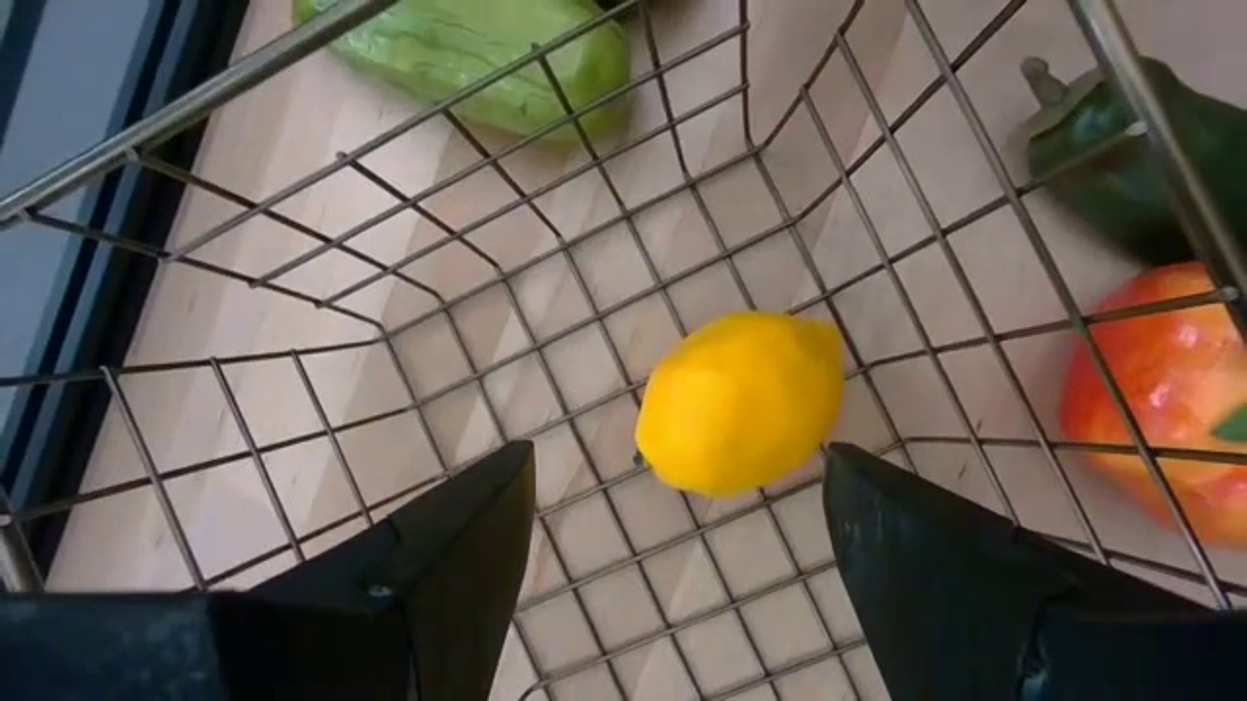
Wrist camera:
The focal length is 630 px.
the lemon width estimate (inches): 2.4
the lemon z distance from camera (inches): 7.2
